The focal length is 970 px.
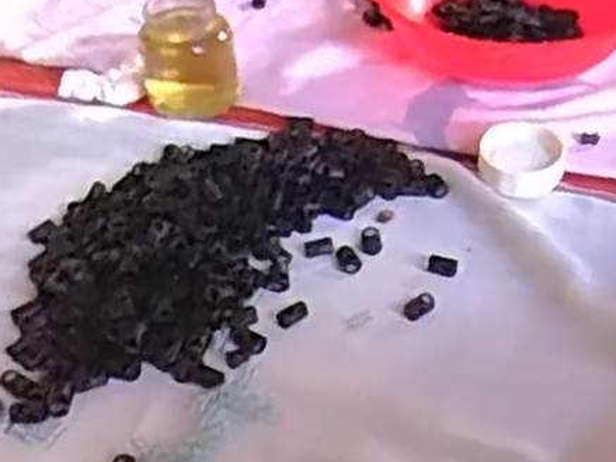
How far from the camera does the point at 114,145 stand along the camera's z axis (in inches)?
29.91

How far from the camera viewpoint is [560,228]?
2.199 ft

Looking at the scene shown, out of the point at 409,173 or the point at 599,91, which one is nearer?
the point at 409,173

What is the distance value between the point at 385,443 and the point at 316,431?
1.53 inches

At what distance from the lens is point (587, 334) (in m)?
0.578

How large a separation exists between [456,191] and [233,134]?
7.19 inches

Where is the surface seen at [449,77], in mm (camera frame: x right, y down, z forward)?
(120, -127, 801)

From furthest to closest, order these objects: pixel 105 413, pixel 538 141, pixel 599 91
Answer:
pixel 599 91 → pixel 538 141 → pixel 105 413

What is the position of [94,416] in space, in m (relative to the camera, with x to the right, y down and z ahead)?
(-0.119, 0.105, 0.562)

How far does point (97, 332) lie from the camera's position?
59.4 cm

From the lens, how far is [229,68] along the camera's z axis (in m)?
0.802

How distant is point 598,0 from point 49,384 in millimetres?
616

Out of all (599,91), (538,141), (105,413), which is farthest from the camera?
(599,91)

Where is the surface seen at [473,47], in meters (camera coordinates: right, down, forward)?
(0.131, -0.144, 0.751)

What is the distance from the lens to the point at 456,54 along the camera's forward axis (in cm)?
76.5

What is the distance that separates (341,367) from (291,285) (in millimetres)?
77

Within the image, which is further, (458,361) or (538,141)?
(538,141)

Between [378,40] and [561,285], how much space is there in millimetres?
344

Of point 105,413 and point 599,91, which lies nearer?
point 105,413

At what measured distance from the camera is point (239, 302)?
0.621 meters

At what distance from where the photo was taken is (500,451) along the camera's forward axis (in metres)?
0.521

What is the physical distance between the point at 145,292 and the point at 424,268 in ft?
0.592

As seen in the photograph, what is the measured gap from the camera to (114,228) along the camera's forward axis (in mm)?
665
